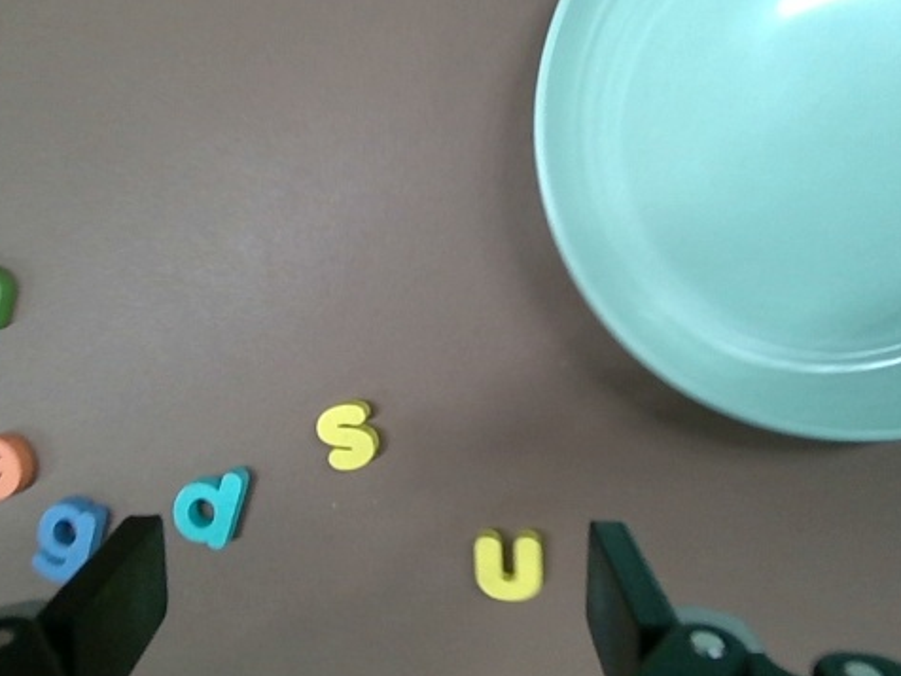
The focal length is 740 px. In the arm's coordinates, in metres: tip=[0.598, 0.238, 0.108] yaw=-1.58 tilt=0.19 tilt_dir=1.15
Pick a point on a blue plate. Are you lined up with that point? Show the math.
Blue plate: pixel (786, 97)
Going straight down, the gripper lands at: (449, 419)
Gap right in the picture: about 0.117 m
Gap up in the picture: about 0.112 m
Picture right, in the arm's axes = (cos(yaw), sin(yaw)) = (cos(-1.58), sin(-1.58)) = (-0.009, -1.000)
Picture up, in the arm's axes = (-sin(yaw), cos(yaw)) = (1.000, -0.009)
Move = gap right * picture right + gap up * picture up = 0.117 * (-0.009, -1.000) + 0.112 * (1.000, -0.009) = (0.111, -0.118) m
New position = tip + move = (0.598, 0.238) + (0.111, -0.118) = (0.709, 0.120) m
Distance to move = sqrt(0.111^2 + (-0.118)^2) = 0.162 m
Lined up (within 0.02 m)? 0.162 >= 0.02, so no
